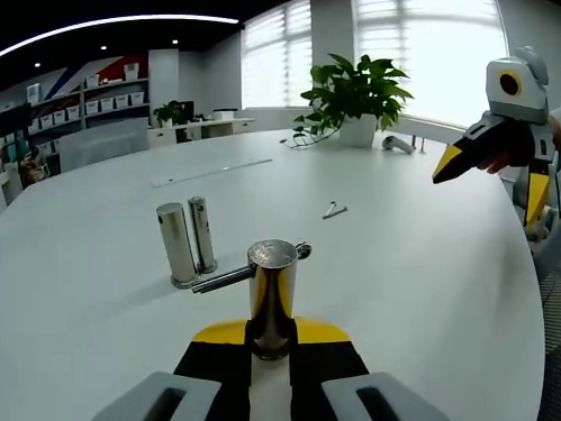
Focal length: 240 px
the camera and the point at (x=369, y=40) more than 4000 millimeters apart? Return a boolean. False
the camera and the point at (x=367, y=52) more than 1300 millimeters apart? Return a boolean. True
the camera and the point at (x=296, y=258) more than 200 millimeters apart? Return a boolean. False
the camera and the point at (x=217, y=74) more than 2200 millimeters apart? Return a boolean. True
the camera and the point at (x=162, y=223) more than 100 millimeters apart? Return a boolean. True
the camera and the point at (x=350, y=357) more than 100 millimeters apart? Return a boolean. False
